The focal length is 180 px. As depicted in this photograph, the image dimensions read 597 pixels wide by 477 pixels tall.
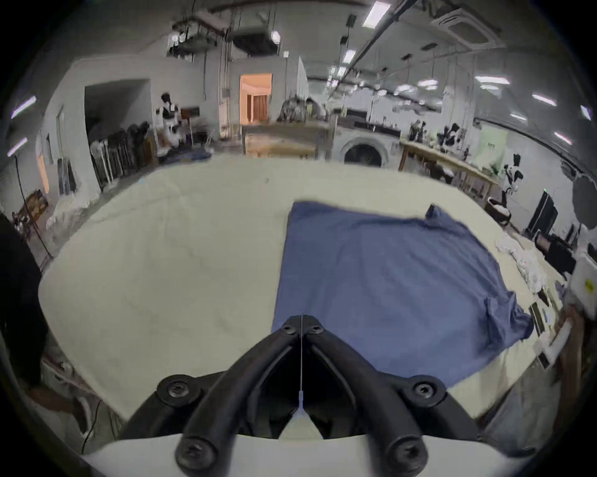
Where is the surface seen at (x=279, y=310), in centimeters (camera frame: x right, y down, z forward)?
(-2.9, 10.8, 25.2)

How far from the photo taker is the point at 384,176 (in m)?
0.81

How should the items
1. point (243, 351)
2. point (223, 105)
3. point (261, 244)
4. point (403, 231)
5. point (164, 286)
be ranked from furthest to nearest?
point (223, 105), point (403, 231), point (261, 244), point (164, 286), point (243, 351)

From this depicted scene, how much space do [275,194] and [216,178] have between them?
27.9 cm

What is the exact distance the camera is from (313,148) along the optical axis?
1713mm

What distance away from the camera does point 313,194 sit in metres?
0.55

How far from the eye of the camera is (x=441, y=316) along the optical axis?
0.24 metres

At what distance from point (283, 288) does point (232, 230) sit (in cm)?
18.7

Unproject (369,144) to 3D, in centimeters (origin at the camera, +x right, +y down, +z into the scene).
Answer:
(60.4, -81.2, 130.2)

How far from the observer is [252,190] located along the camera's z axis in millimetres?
540

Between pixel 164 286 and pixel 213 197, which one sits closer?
pixel 164 286

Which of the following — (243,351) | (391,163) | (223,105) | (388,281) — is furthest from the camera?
(223,105)

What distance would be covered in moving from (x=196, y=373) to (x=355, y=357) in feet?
0.72

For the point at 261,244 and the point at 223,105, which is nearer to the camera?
the point at 261,244

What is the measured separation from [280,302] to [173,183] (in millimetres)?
641

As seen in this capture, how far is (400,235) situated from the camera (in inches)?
16.47

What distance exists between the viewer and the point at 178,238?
34.2 centimetres

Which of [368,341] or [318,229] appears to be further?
[318,229]

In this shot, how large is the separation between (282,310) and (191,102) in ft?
21.13

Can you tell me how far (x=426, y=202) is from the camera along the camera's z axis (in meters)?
0.63

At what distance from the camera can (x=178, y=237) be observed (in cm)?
34.3

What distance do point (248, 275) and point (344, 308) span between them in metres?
0.17

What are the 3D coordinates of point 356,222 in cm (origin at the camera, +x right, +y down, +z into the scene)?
(15.1, -4.4, 44.4)
